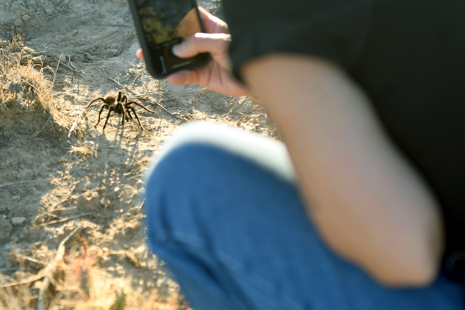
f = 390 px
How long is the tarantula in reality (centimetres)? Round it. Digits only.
11

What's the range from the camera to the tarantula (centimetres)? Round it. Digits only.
65

